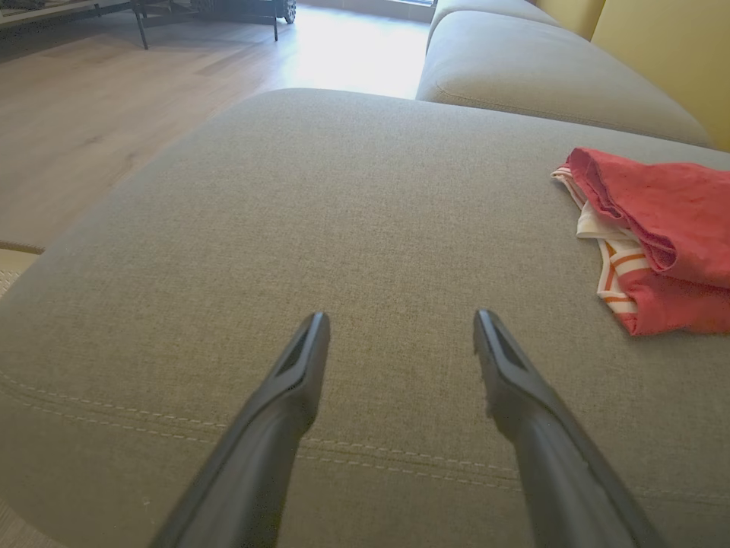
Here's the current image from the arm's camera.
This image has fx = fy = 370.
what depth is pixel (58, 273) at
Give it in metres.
about 0.237 m
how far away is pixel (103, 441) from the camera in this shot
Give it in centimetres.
about 18.5 cm
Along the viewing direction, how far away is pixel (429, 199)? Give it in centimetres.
about 28.4 cm
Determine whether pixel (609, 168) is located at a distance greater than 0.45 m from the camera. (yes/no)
no
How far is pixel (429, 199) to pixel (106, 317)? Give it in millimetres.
about 219 mm
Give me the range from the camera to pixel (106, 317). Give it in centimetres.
about 21.1 cm
